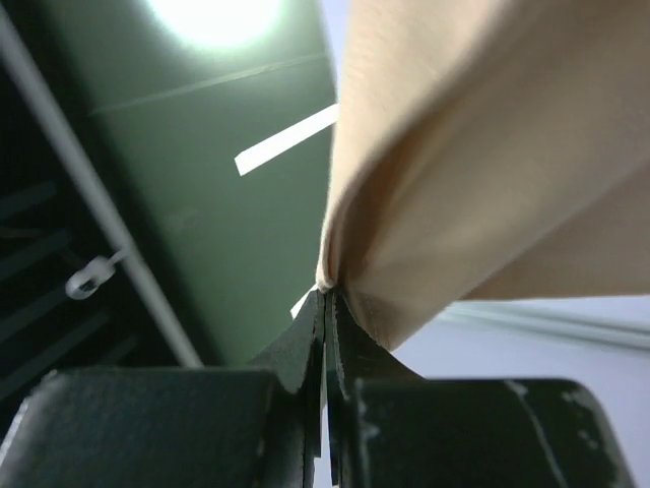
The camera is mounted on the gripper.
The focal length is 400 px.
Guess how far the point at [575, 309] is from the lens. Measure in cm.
About 54.3cm from the camera.
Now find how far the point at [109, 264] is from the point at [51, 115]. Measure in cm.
51.5cm or so.
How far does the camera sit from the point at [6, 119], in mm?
Roughly 1302mm.
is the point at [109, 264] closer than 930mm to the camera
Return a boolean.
False
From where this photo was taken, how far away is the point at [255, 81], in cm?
It's roughly 79.4cm from the lens.
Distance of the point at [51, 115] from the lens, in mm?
1258mm, roughly.
